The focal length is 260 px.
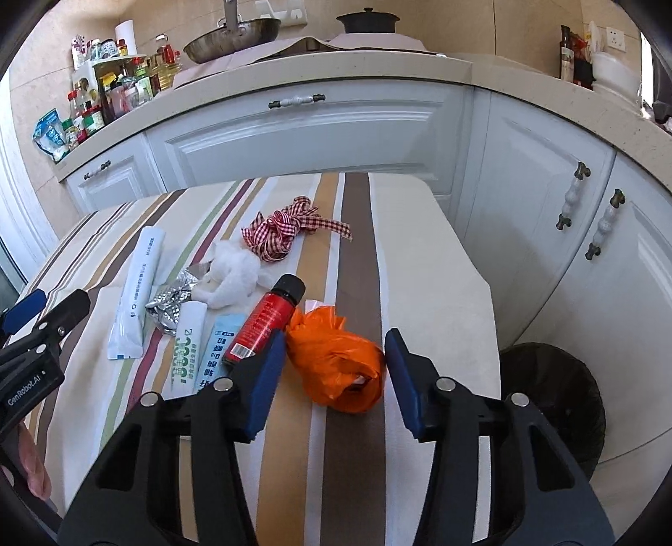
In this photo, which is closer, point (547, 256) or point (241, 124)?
point (547, 256)

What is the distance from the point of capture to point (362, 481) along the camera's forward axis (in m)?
0.092

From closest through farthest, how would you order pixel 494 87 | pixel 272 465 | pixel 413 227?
pixel 272 465 → pixel 413 227 → pixel 494 87

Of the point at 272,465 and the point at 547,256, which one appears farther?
the point at 547,256

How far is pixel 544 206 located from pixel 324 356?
471mm

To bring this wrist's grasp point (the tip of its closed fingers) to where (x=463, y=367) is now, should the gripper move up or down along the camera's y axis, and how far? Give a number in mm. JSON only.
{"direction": "down", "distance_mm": 20}

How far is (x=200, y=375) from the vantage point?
12.5 cm

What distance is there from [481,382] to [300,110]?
568mm

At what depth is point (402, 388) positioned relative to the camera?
0.280 feet

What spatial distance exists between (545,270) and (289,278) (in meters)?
0.462

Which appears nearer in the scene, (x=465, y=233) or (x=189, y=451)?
(x=189, y=451)

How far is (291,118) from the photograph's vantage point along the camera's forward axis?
0.488m

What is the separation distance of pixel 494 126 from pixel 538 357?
47.4cm

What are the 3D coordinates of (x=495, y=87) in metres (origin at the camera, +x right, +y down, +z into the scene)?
(0.323, -0.370, 0.347)

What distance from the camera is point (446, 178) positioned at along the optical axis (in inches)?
24.57

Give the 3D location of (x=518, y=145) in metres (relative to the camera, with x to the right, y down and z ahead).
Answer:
(0.359, -0.247, 0.372)

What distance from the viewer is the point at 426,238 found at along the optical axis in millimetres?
216

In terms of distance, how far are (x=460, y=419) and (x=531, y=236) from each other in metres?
0.494

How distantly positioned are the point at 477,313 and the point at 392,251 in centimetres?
8.4

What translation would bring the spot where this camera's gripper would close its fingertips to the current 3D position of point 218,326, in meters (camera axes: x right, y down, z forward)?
(-0.081, 0.001, 0.030)

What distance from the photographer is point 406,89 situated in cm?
45.0

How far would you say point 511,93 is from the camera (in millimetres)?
312

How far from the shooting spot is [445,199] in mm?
672

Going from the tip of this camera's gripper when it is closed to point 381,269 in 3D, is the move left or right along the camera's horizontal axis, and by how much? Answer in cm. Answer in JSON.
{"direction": "right", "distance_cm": 3.3}

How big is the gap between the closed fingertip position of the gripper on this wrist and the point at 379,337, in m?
0.034

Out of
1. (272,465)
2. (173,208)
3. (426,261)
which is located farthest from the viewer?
(173,208)

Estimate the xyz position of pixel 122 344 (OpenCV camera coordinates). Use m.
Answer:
(-0.171, 0.059, 0.148)
